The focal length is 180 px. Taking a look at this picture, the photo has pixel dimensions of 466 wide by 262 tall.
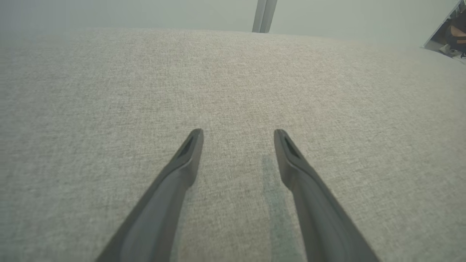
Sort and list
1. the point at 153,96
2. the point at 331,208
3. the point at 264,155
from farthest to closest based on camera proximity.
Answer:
1. the point at 153,96
2. the point at 264,155
3. the point at 331,208

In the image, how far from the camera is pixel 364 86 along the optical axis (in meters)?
0.197

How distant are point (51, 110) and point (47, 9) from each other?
20.59 inches

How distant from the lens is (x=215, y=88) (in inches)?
6.20

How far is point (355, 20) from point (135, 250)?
2.995ft

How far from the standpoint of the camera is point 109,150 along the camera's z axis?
10.6cm

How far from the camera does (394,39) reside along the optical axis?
808 millimetres

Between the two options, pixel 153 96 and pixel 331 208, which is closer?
pixel 331 208

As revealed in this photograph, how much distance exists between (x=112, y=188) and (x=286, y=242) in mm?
94

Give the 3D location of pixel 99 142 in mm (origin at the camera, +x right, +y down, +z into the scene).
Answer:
(-85, 11, 108)

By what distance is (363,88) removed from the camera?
0.193m

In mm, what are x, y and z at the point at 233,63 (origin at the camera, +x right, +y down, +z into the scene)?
(0, -67, 191)

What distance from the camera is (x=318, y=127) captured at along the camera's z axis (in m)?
0.142

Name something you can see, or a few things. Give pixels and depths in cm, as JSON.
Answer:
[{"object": "thin post", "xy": [265, 14], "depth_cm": 58.3}]

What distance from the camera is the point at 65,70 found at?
0.502 ft

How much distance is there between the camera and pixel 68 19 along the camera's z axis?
0.433 meters

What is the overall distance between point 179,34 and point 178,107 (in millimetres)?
153

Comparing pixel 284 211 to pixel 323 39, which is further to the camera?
pixel 323 39
